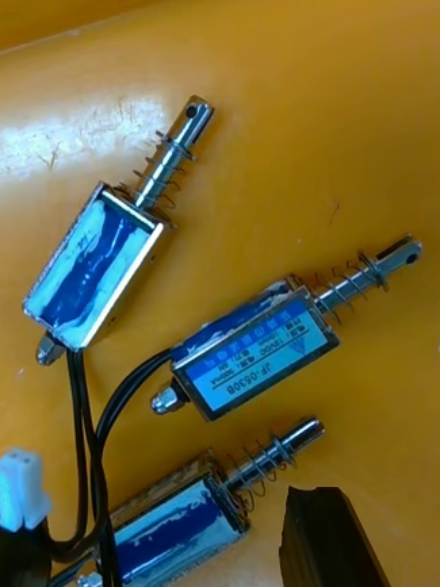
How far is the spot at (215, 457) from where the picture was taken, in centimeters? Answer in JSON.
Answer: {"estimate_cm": 12.3}
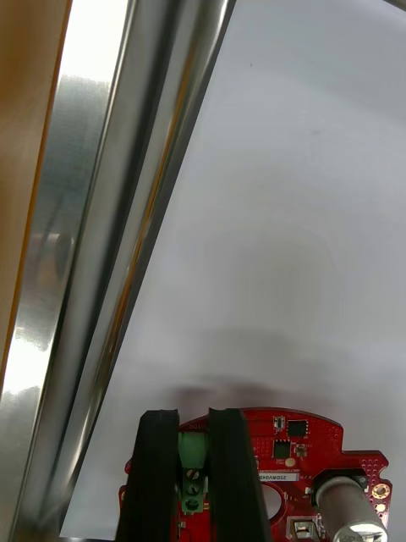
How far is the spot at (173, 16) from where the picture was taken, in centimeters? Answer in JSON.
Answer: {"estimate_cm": 7.3}
